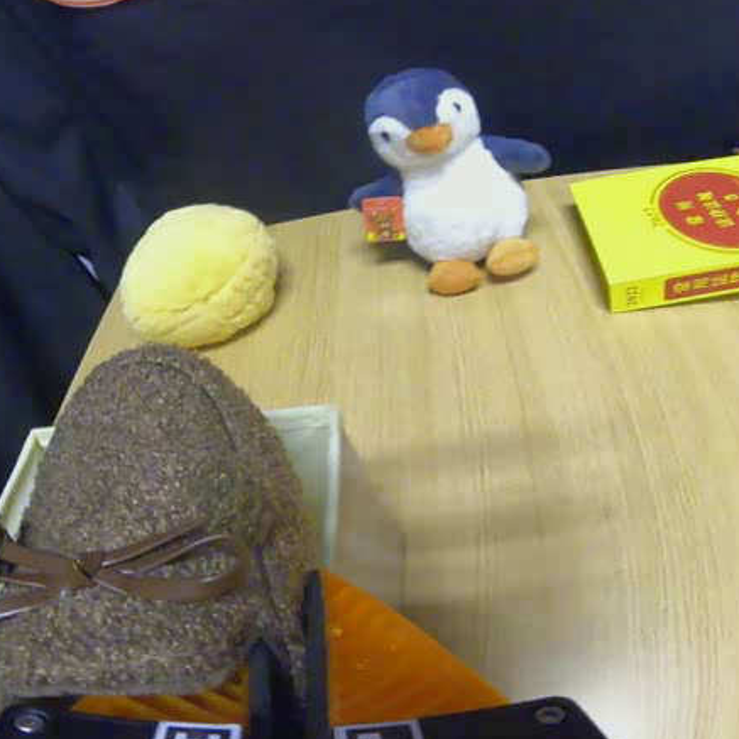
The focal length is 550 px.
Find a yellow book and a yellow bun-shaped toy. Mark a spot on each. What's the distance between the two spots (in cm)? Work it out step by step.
Yellow book: pixel (712, 224), depth ≈ 38.3 cm
Yellow bun-shaped toy: pixel (198, 274), depth ≈ 49.2 cm
Difference across the image ≈ 46.6 cm
Depth difference = 49.2 - 38.3 = 10.9 cm
Distance = √(difference across the image² + depth difference²) = √(46.6² + 10.9²) = 47.9 cm
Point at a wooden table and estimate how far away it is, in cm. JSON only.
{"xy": [717, 484], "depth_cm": 29.2}
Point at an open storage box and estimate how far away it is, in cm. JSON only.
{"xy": [323, 450], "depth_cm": 22.9}
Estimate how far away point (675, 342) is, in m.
0.379
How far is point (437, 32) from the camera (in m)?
0.526
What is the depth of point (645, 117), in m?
0.528
